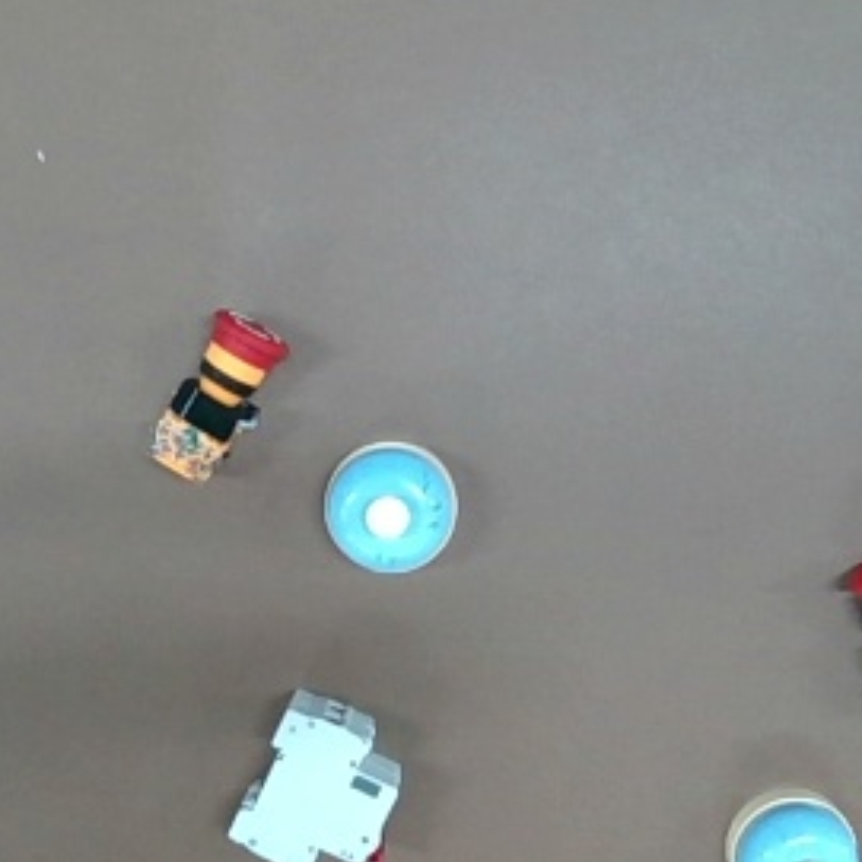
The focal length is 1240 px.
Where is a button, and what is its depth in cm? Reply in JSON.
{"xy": [214, 392], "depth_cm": 57.2}
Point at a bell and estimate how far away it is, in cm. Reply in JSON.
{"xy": [386, 504], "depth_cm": 56.6}
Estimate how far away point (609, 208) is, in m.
0.58
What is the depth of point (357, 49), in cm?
57.0
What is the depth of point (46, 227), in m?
0.59
